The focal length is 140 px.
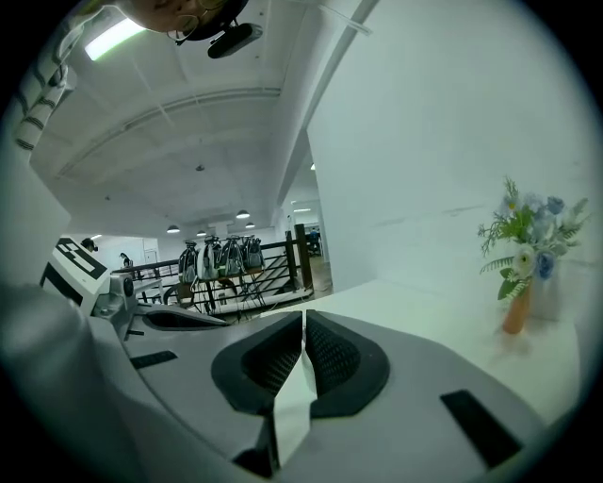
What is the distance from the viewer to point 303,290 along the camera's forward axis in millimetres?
2490

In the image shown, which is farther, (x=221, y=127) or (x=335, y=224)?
(x=221, y=127)

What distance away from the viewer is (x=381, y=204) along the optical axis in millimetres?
598

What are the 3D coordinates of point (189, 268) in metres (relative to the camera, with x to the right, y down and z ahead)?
(-1.298, 0.314, 1.375)

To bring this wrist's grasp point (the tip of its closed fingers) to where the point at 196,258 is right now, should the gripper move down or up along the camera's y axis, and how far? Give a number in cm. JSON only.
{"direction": "down", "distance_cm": 15.4}

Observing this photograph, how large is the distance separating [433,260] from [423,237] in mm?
91

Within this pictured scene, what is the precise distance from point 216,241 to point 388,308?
72.59 inches

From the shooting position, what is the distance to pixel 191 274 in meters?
1.368

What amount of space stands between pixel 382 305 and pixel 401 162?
0.542m

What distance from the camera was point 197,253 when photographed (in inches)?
57.85

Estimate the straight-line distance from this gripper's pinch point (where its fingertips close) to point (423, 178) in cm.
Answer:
56.8

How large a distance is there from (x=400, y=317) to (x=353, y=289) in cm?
29.5

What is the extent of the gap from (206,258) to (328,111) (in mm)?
1824

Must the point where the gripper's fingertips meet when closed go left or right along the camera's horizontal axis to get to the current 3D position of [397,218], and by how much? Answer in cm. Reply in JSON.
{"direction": "right", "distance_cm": 40.3}

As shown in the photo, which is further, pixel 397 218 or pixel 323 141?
pixel 323 141

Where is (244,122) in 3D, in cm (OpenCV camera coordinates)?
(-117.5, -241.9, 226.8)

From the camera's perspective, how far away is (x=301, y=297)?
235.1 centimetres

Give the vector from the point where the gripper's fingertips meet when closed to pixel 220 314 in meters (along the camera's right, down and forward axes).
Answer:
(-1.209, 1.043, 1.709)

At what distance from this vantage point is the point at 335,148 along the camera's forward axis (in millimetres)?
857

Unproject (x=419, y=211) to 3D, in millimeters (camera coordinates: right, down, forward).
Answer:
(421, -106, 420)

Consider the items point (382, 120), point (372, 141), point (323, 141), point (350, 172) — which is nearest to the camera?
point (382, 120)

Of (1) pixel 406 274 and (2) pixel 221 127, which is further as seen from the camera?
(2) pixel 221 127

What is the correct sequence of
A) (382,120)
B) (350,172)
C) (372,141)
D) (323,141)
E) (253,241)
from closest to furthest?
(382,120)
(372,141)
(350,172)
(323,141)
(253,241)

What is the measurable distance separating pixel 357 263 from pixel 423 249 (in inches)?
18.06

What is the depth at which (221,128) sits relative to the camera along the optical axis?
2.253m

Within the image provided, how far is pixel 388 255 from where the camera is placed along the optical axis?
0.600m

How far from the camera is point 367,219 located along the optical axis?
0.706m
